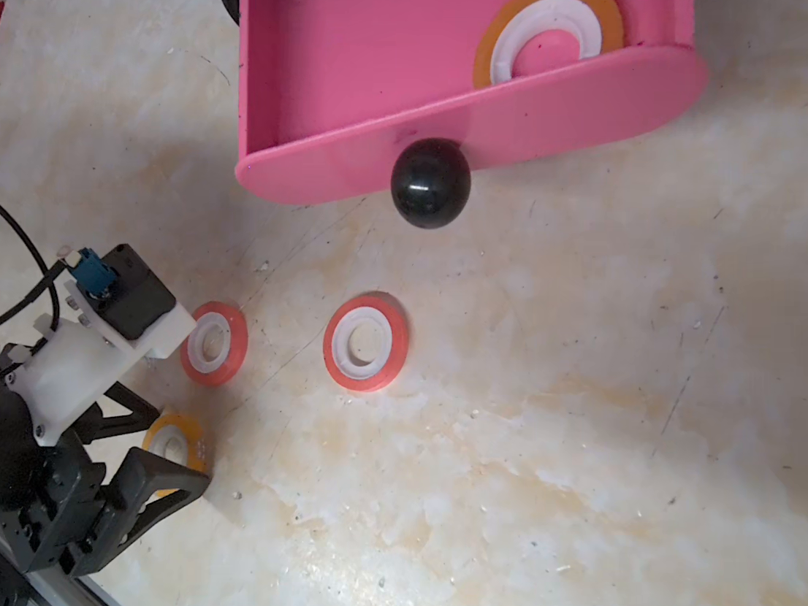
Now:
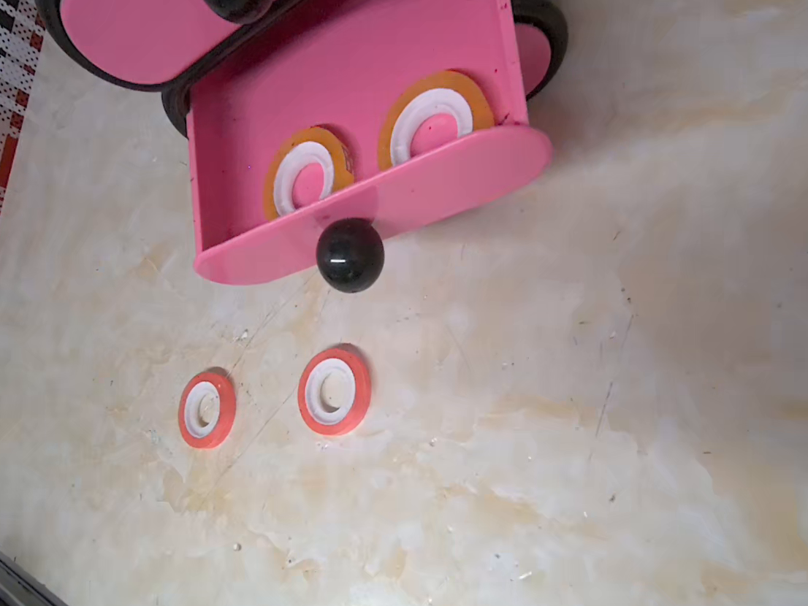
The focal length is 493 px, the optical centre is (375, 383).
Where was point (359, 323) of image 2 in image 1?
[402, 272]
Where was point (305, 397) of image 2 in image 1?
[331, 345]
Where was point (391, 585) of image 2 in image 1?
[410, 559]
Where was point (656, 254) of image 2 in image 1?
[760, 242]
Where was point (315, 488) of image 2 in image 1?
[333, 445]
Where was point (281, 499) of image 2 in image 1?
[293, 451]
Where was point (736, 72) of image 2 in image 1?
out of view
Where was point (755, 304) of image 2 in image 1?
out of view
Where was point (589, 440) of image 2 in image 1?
[655, 436]
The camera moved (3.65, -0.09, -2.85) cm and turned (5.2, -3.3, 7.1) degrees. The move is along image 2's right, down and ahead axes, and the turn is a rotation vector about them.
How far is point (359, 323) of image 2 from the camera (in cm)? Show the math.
Same point in image 1: (402, 272)
Lens distortion: small
With the camera's turn undone = (402, 272) rotated by (-5.2, 3.3, -7.1) degrees = (419, 314)
Parallax in x = 419 - 359 = 60 px
Pixels from centre = 419 - 375 = 44 px
Depth = (focal length * move right - pixels from centre * move ahead) / parallax = (493 * 3.65 - 44 * (-2.85)) / 60 = (1799.45 - (-125.4)) / 60 = 1924.85 / 60 = 32.1 cm
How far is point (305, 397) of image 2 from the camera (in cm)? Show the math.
Same point in image 1: (331, 345)
Lens distortion: small
With the camera's turn undone = (331, 345) rotated by (-5.2, 3.3, -7.1) degrees = (358, 394)
Parallax in x = 358 - 305 = 53 px
Pixels from centre = 358 - 375 = -17 px
Depth = (focal length * move right - pixels from centre * move ahead) / parallax = (493 * 3.65 - (-17) * (-2.85)) / 53 = (1799.45 - 48.45) / 53 = 1751 / 53 = 33.0 cm
